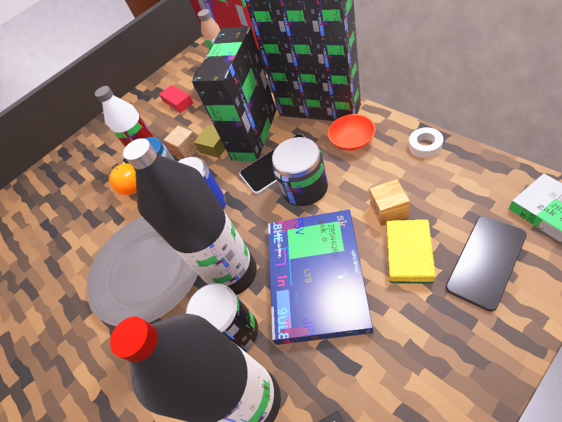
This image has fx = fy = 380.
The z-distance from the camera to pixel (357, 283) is 56.1 centimeters.
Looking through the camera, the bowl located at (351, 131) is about 76.5 centimeters away.
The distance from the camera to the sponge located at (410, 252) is 56.7 centimeters.
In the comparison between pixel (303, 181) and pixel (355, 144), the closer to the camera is pixel (303, 181).
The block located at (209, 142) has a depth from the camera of 80.1 centimeters.
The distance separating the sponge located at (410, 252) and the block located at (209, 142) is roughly 46.8 centimeters.
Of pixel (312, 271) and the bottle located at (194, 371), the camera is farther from pixel (312, 271).
